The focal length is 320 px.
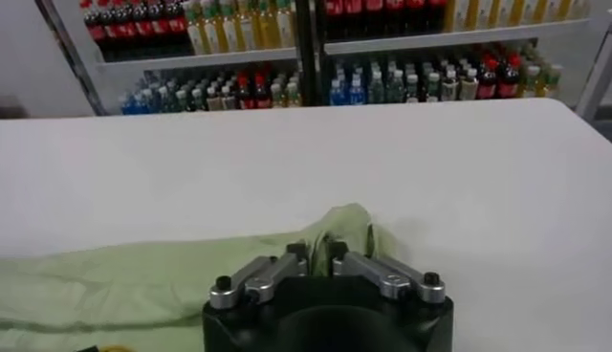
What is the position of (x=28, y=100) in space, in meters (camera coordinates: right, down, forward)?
(-2.006, -0.563, 2.242)

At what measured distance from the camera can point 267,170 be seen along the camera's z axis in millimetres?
443

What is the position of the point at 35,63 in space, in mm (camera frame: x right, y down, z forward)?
(-1789, -759, 2056)

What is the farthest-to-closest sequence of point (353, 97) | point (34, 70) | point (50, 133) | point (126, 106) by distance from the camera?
point (34, 70)
point (126, 106)
point (353, 97)
point (50, 133)

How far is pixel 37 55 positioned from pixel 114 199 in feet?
7.615

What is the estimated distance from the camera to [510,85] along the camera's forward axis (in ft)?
3.821

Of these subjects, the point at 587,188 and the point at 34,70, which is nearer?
the point at 587,188

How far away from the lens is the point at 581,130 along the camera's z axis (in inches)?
17.21

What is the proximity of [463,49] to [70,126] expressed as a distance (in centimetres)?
139.1

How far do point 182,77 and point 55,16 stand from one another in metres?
0.497

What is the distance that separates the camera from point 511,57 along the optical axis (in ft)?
3.858

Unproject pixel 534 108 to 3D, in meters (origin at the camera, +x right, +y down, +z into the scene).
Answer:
(0.354, -0.113, 0.496)

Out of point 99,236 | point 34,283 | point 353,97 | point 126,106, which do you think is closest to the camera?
point 34,283

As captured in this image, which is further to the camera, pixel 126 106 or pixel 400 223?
pixel 126 106

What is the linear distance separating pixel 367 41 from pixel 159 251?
1053 millimetres

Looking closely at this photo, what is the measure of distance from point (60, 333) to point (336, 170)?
33.0 centimetres

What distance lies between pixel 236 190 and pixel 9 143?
1.723 feet

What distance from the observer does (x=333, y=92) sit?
4.178 ft

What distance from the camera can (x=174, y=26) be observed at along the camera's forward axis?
1235 mm

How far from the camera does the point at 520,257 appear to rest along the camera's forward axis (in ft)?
0.953

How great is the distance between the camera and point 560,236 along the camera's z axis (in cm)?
30.4

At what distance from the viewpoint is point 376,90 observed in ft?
4.111
